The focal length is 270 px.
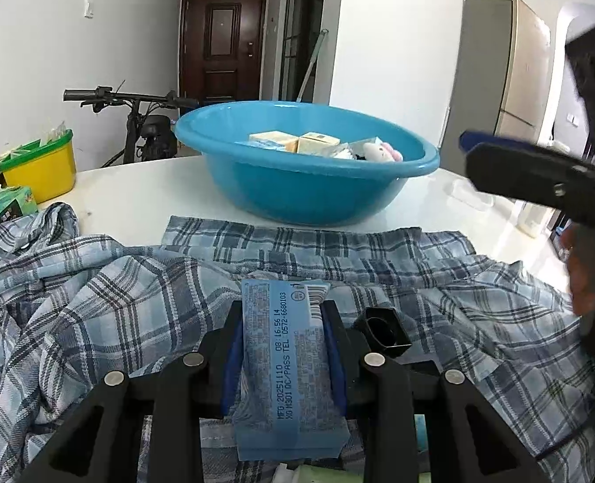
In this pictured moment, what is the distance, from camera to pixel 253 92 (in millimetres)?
3587

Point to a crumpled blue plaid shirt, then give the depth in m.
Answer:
(108, 293), 0.165 m

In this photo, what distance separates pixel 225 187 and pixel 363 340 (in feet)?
0.81

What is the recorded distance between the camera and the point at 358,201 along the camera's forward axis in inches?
10.33

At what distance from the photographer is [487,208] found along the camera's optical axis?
0.42 m

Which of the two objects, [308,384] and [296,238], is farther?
[296,238]

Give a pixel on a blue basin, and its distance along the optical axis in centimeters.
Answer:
(306,196), 25.0 centimeters

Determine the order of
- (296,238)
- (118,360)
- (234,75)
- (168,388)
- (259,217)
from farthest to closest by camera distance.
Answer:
(234,75) > (259,217) > (296,238) > (118,360) > (168,388)

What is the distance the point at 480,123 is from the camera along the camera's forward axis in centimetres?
133.0

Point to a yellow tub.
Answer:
(42, 170)

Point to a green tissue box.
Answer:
[6,209]

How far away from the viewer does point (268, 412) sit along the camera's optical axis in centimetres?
8.2

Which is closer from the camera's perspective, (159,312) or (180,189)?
(159,312)

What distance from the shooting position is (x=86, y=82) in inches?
30.71

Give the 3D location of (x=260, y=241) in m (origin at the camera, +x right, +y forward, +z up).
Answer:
(-0.037, 0.268, 0.000)

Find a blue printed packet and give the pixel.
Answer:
[288, 372]

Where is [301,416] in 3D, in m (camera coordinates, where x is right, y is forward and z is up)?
(0.002, 0.082, -0.062)

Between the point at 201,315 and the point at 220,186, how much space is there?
181 mm

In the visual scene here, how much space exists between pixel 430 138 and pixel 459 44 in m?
0.78

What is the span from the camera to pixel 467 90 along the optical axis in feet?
4.41

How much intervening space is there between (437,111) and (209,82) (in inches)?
125.14

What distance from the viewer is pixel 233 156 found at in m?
0.21

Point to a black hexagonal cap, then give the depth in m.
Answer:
(383, 330), 0.154 m
